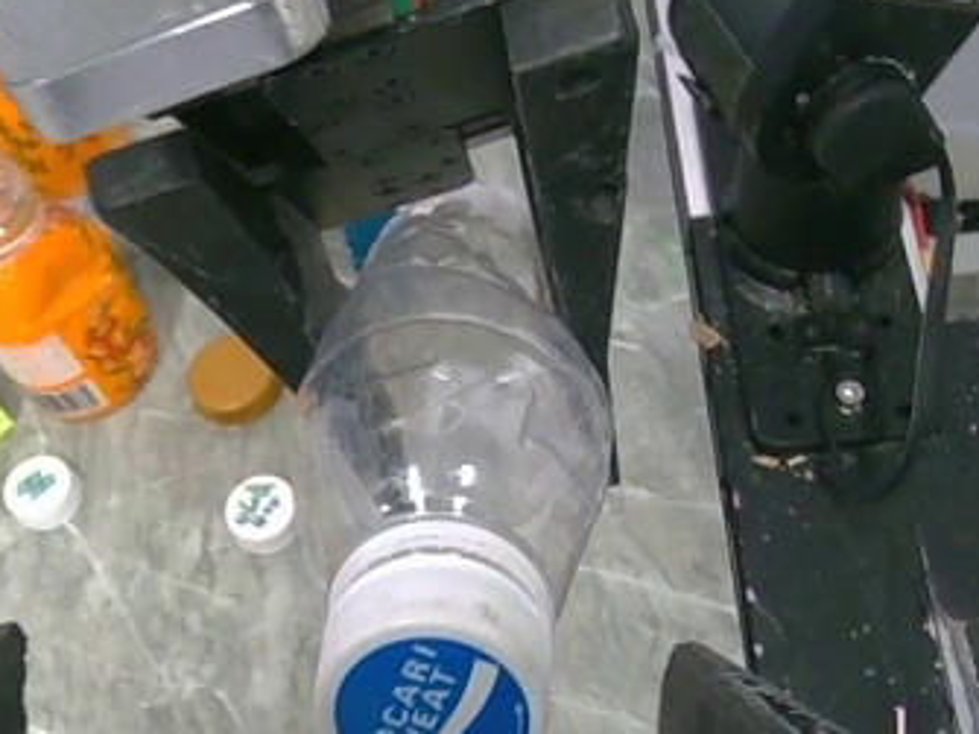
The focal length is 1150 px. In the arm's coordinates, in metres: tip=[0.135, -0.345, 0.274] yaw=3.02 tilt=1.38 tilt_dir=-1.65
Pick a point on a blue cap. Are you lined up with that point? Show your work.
Blue cap: pixel (428, 703)
Going straight down, the gripper lands at: (342, 666)
Offset right in the picture ≈ 0.012 m
Offset up in the picture ≈ -0.007 m
Picture right, in the arm's axes = (cos(yaw), sin(yaw)) = (cos(3.02), sin(3.02)) = (-0.993, 0.121)
Picture up, in the arm's axes = (-sin(yaw), cos(yaw)) = (-0.121, -0.993)
Move = offset right · picture right + offset up · picture up = 0.012 · (-0.993, 0.121) + (-0.007) · (-0.121, -0.993) = (-0.011, 0.008) m
New position = tip + move = (0.135, -0.345) + (-0.011, 0.008) = (0.124, -0.337) m
Distance to move = √((-0.011)² + 0.008²) = 0.014 m
Lined up (within 0.02 m)? 0.014 < 0.02, so yes
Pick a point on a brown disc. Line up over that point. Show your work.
Brown disc: pixel (232, 381)
Going straight down, the gripper lands at: (342, 666)
Offset right in the picture ≈ -0.111 m
Offset up in the picture ≈ 0.228 m
Picture right, in the arm's axes = (cos(yaw), sin(yaw)) = (cos(3.02), sin(3.02)) = (-0.993, 0.121)
Picture up, in the arm's axes = (-sin(yaw), cos(yaw)) = (-0.121, -0.993)
Move = offset right · picture right + offset up · picture up = -0.111 · (-0.993, 0.121) + 0.228 · (-0.121, -0.993) = (0.083, -0.240) m
New position = tip + move = (0.135, -0.345) + (0.083, -0.240) = (0.218, -0.585) m
Distance to move = √(0.083² + (-0.240)²) = 0.254 m
Already lined up (within 0.02 m)? 0.254 ≥ 0.02, so no
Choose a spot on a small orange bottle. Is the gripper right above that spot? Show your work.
Small orange bottle: pixel (45, 305)
Going straight down, the gripper lands at: (342, 666)
Offset right in the picture ≈ -0.167 m
Offset up in the picture ≈ 0.227 m
Picture right, in the arm's axes = (cos(yaw), sin(yaw)) = (cos(3.02), sin(3.02)) = (-0.993, 0.121)
Picture up, in the arm's axes = (-sin(yaw), cos(yaw)) = (-0.121, -0.993)
Move = offset right · picture right + offset up · picture up = -0.167 · (-0.993, 0.121) + 0.227 · (-0.121, -0.993) = (0.138, -0.246) m
New position = tip + move = (0.135, -0.345) + (0.138, -0.246) = (0.273, -0.591) m
Distance to move = √(0.138² + (-0.246)²) = 0.282 m
Lined up (within 0.02 m)? 0.282 ≥ 0.02, so no
